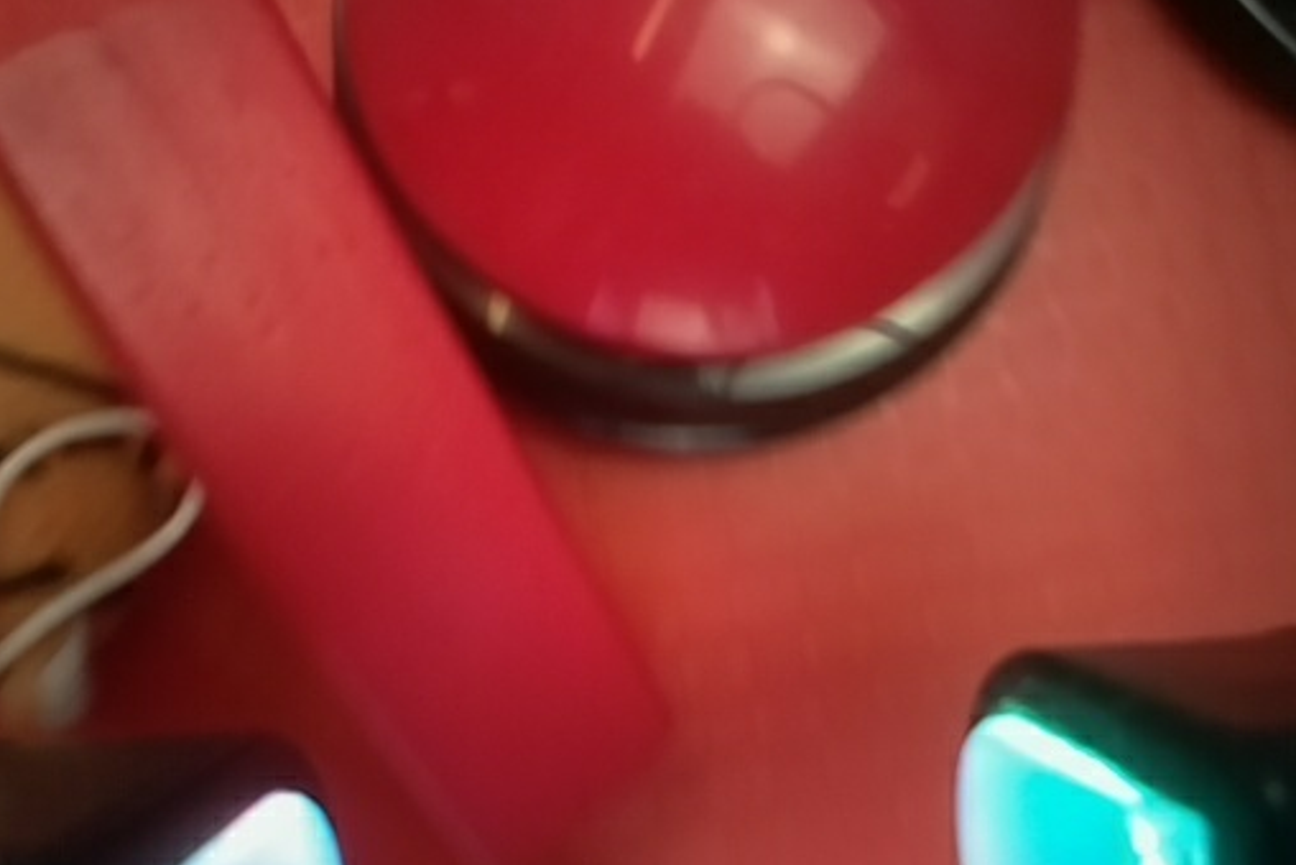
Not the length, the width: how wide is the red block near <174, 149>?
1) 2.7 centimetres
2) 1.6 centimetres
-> 1
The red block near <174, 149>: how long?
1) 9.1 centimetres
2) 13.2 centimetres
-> 1
